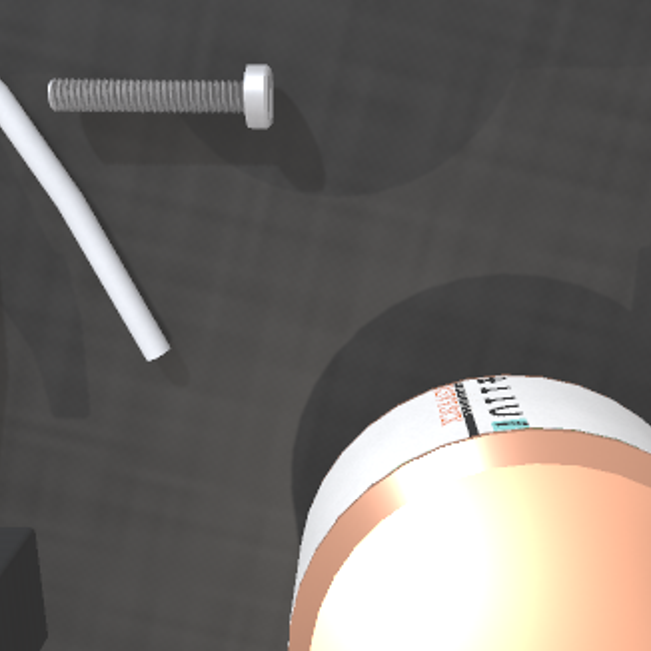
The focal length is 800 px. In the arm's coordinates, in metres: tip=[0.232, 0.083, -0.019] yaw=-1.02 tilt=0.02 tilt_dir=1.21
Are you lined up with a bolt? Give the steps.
Bolt: at (172, 96)
Spot straight below the gripper: (366, 566)
Offset right in the image ≈ -0.034 m
Offset up in the image ≈ 0.077 m
Image right, in the arm's axes = (cos(yaw), sin(yaw)) = (cos(-1.02), sin(-1.02)) = (0.523, -0.852)
Image up, in the arm's axes = (-sin(yaw), cos(yaw)) = (0.852, 0.523)
Move = offset right × image right + offset up × image up = -0.034 × (0.523, -0.852) + 0.077 × (0.852, 0.523) = (0.048, 0.069) m
Target = tip + move = (0.232, 0.083) + (0.048, 0.069) = (0.280, 0.152) m
Length of the move = √(0.048² + 0.069²) = 0.084 m
Lined up (within 0.02 m)? 0.084 ≥ 0.02, so no
